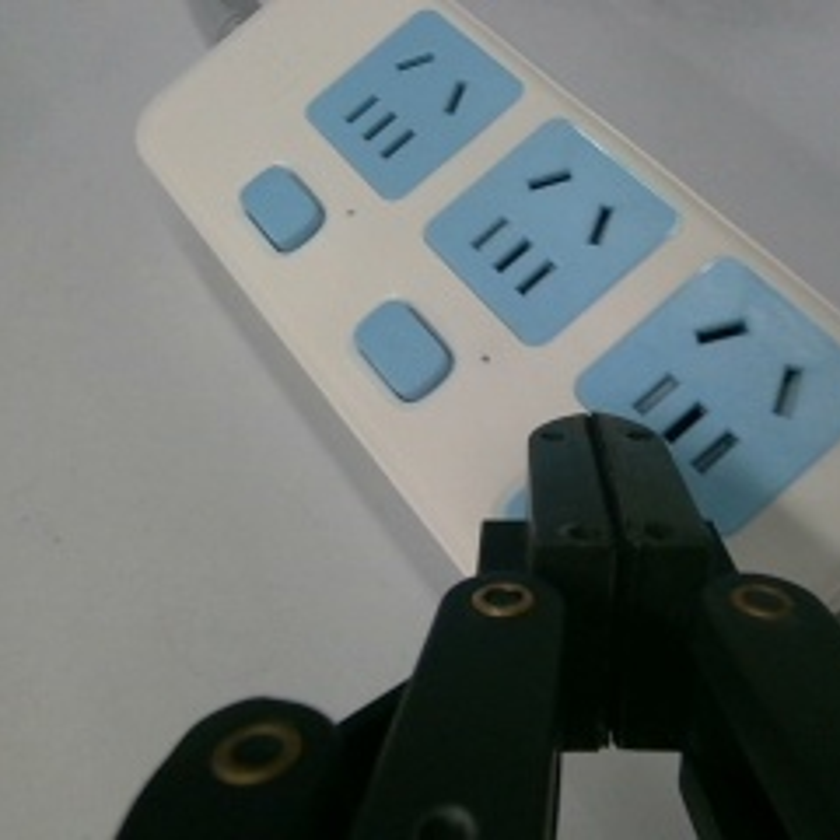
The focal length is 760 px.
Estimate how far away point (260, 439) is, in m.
0.166
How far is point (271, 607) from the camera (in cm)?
15.3
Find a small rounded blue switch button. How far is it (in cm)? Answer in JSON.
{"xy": [281, 204], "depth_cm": 14.5}
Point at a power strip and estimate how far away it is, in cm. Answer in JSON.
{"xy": [491, 278], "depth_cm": 13.1}
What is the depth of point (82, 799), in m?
0.149
